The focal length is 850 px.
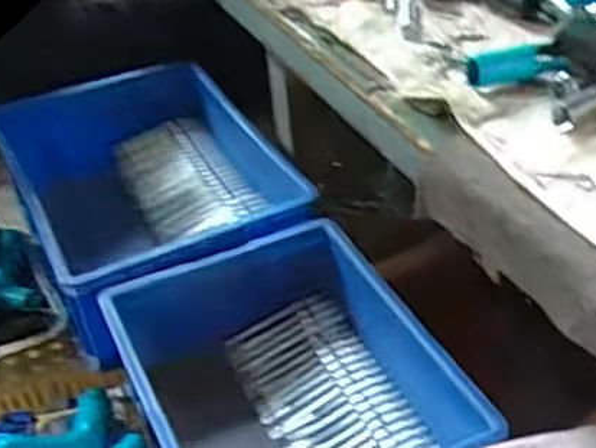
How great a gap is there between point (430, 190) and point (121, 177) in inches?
20.73

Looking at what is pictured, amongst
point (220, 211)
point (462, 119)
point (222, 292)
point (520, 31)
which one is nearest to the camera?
point (462, 119)

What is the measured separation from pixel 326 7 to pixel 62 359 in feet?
1.606

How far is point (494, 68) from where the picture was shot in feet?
2.368

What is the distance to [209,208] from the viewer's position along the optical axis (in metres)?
1.034

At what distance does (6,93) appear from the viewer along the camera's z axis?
1.078 metres

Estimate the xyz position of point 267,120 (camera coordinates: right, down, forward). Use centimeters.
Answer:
(-4.0, -13.5, 111.3)

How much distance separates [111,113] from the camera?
1.102m

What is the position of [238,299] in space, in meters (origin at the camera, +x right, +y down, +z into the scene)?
(-0.061, 0.079, 0.883)

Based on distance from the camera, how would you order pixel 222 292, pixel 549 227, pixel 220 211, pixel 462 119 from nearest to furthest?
pixel 549 227
pixel 462 119
pixel 222 292
pixel 220 211

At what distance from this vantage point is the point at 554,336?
1.034 metres

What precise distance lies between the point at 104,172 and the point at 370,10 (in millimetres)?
431

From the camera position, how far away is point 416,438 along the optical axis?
30.77 inches

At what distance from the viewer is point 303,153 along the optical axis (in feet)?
3.876

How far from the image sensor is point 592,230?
587 millimetres

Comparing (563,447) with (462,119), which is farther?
(462,119)

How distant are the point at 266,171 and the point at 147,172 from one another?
0.534 feet

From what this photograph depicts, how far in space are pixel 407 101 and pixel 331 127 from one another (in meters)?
0.381

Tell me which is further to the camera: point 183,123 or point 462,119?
point 183,123

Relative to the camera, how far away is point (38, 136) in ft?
3.586

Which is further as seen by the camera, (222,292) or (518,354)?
(518,354)

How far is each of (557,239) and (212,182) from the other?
21.55 inches

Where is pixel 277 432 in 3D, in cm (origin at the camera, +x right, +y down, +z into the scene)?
(-2.0, 20.6, 83.9)
